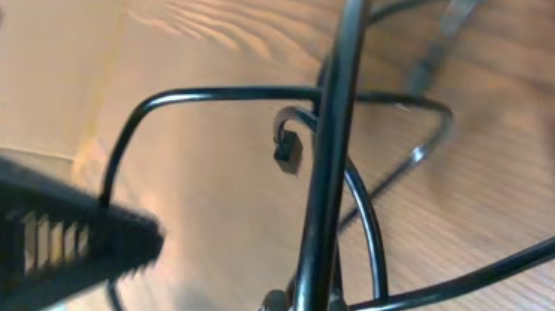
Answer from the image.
Operator: Which sits in front relative to the camera, the point at (159, 38) or the point at (150, 233)? Answer in a sentence.
Robot: For the point at (159, 38) versus the point at (150, 233), closer to the camera is the point at (150, 233).
Operator: How far off is the point at (361, 91) from the point at (445, 123)? Answer in centimetres. Answer in a sentence.
Robot: Between the point at (445, 123) and the point at (361, 91), the distance is 6.4 cm.
Operator: Please tell me the depth of the point at (162, 44) as seen from the camera. Answer in centimetres. Answer in a sentence.
Robot: The point at (162, 44) appears at a camera distance of 58.5 cm.
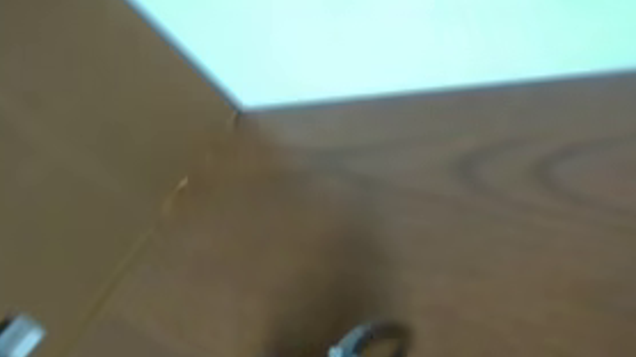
Operator: Which sits in front relative to the camera, the point at (275, 35) or the point at (200, 129)? Answer in a sentence.
Robot: For the point at (275, 35) versus the point at (200, 129), closer to the camera is the point at (275, 35).
Operator: How far off is the point at (10, 92) from the point at (129, 197)? Answer in centimetres. Answer in a sentence.
Robot: Between the point at (129, 197) and the point at (10, 92), the distance is 20.9 cm.
Operator: Please tell me the depth of the point at (10, 92) as seen from the camera. Answer in centimetres. Answer in a sentence.
Robot: The point at (10, 92) appears at a camera distance of 92.5 cm.
